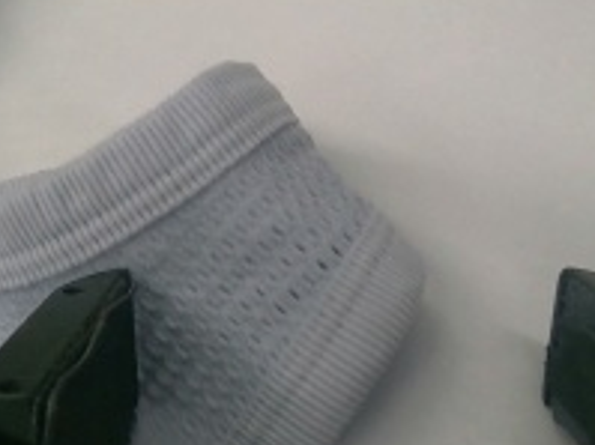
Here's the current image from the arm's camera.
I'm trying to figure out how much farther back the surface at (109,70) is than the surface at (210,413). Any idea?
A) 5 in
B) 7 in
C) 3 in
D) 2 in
C) 3 in

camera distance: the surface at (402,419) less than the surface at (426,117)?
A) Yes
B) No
A) Yes

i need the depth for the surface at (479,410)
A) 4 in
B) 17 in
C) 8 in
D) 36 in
A) 4 in

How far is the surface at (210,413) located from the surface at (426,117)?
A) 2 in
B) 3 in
B) 3 in

